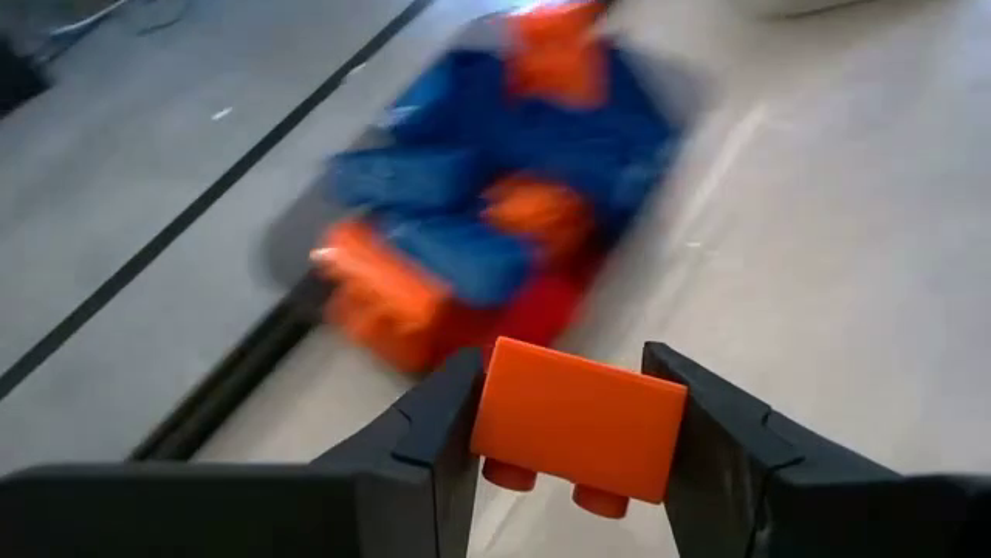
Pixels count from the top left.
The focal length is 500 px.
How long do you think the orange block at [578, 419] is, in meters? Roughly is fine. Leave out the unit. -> 0.03
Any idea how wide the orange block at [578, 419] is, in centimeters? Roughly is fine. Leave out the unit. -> 2
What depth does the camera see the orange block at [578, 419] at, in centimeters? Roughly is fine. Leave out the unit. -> 8
